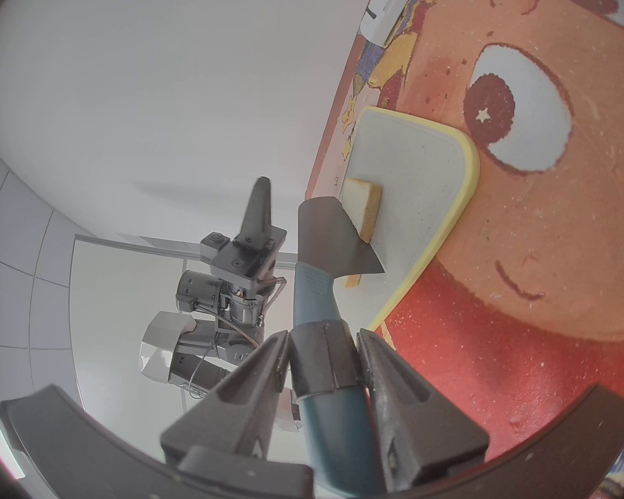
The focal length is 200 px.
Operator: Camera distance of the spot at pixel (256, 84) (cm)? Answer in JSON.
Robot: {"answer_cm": 35.6}
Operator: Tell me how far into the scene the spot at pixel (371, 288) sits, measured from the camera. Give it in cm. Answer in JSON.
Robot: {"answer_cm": 16.3}
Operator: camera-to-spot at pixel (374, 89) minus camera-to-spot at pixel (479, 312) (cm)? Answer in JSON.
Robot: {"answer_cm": 11.2}
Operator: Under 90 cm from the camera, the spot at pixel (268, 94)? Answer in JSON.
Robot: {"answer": true}
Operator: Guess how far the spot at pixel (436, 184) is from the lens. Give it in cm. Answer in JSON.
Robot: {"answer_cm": 9.2}
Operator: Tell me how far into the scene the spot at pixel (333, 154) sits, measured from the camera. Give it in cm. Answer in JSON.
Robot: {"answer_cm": 35.2}
